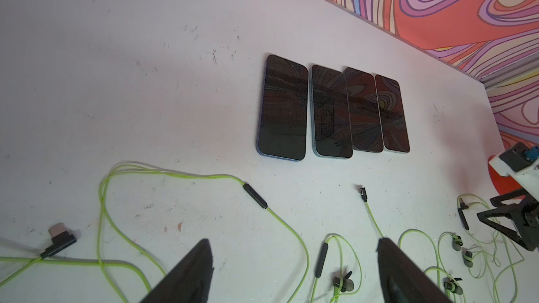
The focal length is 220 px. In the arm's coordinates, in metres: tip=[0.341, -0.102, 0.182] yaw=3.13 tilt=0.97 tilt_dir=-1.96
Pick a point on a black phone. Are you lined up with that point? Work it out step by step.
Black phone: at (366, 133)
Going straight down, the gripper lands at: (220, 238)
Gap right in the image ≈ 0.226 m
Gap up in the image ≈ 0.150 m
Image right, in the arm's axes = (cos(yaw), sin(yaw)) = (cos(3.13), sin(3.13)) = (-1.000, 0.012)
Image up, in the arm's axes = (-sin(yaw), cos(yaw)) = (-0.012, -1.000)
Move = gap right × image right + gap up × image up = 0.226 × (-1.000, 0.012) + 0.150 × (-0.012, -1.000) = (-0.228, -0.147) m
Goal = tip + move = (0.341, -0.102) + (-0.228, -0.147) = (0.113, -0.249) m
Distance to move = √((-0.228)² + (-0.147)²) = 0.271 m
Lined up (within 0.02 m)? 0.271 ≥ 0.02, so no
